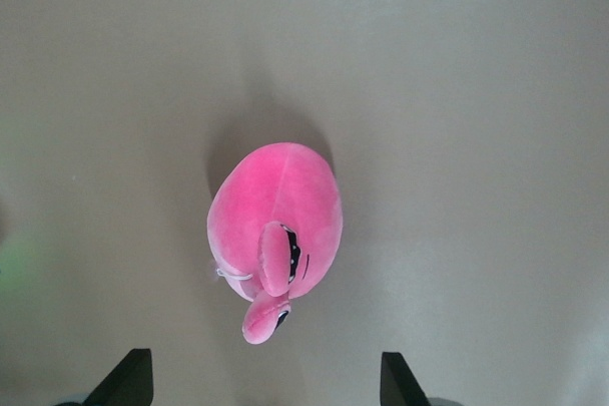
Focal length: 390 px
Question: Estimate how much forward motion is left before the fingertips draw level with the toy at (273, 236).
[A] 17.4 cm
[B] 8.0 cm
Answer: A

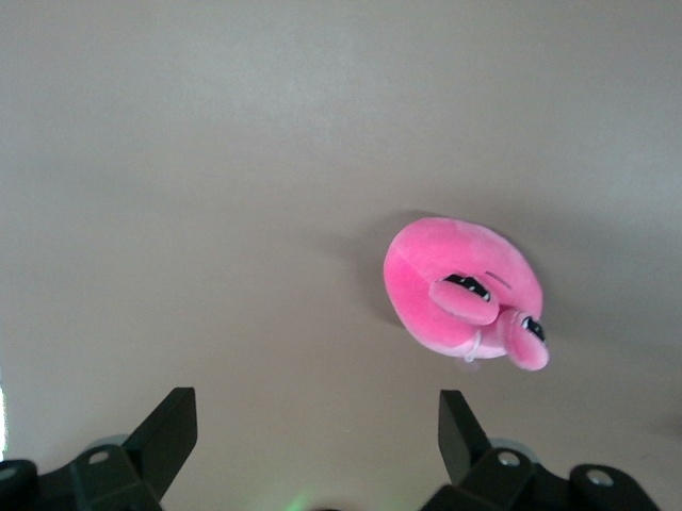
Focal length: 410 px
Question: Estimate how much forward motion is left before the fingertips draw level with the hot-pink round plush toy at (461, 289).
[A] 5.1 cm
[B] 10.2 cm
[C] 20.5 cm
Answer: C

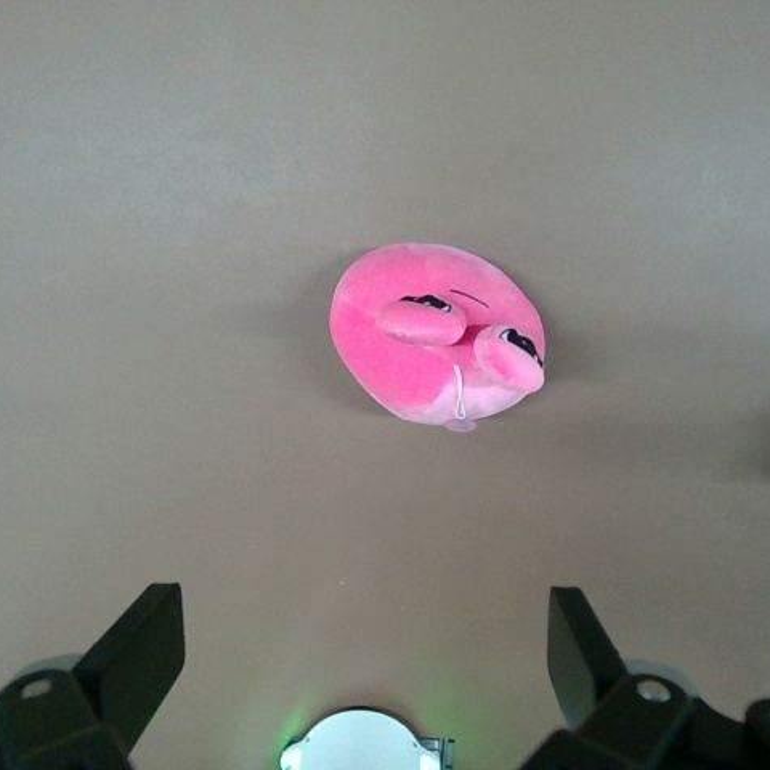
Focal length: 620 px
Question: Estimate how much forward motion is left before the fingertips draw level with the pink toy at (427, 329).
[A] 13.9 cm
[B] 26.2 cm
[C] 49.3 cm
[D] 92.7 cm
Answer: B

